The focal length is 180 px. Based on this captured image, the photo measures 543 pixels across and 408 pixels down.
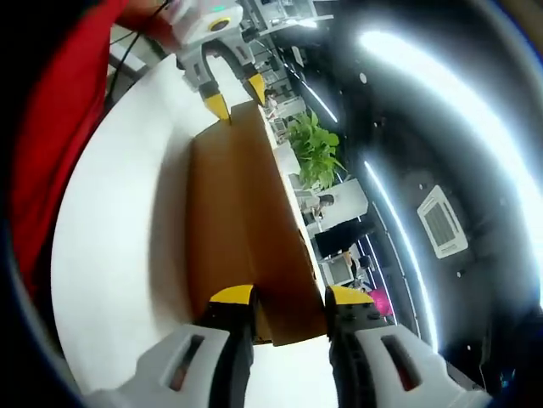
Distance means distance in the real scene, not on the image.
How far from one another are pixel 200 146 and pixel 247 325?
0.241 meters

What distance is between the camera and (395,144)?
2550mm

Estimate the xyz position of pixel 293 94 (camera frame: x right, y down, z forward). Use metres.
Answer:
(0.237, -3.666, 4.989)

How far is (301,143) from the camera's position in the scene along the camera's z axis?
0.743 meters

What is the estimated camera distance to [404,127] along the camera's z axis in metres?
2.105

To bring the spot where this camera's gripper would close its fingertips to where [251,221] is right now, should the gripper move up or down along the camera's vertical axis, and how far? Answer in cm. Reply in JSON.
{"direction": "up", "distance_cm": 4.4}

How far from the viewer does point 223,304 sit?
0.081 m

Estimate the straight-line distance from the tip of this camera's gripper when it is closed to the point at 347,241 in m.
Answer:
2.381

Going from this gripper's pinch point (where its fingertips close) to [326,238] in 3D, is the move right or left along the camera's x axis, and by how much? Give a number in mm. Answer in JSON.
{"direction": "right", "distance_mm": 557}

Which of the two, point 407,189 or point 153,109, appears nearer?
point 153,109

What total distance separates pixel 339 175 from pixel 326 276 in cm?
346.5

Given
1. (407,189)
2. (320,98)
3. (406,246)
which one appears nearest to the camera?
(407,189)

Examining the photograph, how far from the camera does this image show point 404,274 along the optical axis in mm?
3870

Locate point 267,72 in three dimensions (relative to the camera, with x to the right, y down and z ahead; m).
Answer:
(-0.609, -4.519, 4.726)

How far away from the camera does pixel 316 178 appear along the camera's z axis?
82.0 centimetres

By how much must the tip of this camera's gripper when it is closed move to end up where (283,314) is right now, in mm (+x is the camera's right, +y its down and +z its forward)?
(-13, 16, -23)

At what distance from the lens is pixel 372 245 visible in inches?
187.13

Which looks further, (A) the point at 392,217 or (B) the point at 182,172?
(A) the point at 392,217

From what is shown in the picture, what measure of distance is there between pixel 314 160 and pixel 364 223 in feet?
6.441

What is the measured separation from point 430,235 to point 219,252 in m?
3.184

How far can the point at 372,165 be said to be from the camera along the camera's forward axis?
148.86 inches

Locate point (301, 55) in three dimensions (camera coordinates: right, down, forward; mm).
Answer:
(487, -4694, 4030)

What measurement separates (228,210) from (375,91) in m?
3.335

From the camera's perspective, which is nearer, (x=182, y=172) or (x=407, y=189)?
(x=182, y=172)

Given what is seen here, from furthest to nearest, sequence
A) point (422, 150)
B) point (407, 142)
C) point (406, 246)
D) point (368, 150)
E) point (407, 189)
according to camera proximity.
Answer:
point (368, 150)
point (406, 246)
point (407, 189)
point (407, 142)
point (422, 150)

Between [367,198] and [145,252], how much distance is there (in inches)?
207.89

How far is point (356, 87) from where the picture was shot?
2.787 meters
